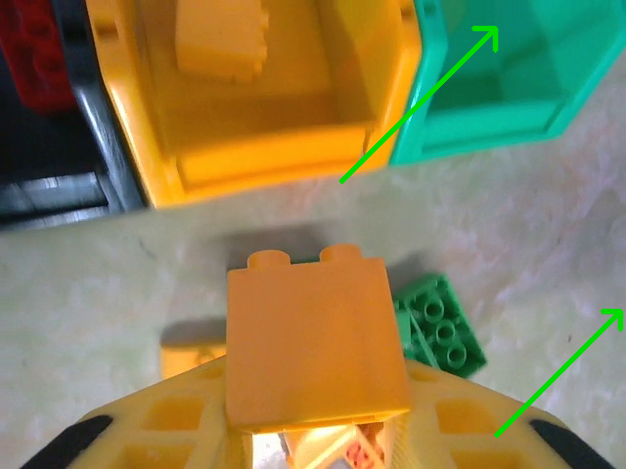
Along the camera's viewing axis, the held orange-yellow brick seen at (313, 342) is 0.07 meters out.
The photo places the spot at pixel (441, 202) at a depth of 0.25 meters.
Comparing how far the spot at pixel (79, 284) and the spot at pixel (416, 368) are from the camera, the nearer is the spot at pixel (416, 368).
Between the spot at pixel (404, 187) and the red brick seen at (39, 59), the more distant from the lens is the spot at pixel (404, 187).
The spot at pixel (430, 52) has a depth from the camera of 0.16 meters.
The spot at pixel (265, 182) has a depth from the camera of 0.19 meters.
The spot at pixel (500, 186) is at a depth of 0.26 meters.
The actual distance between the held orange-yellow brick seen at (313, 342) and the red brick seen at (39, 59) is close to 0.19 meters.
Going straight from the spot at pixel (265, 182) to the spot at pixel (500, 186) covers 0.17 meters.
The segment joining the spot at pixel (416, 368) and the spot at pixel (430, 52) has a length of 0.13 meters.
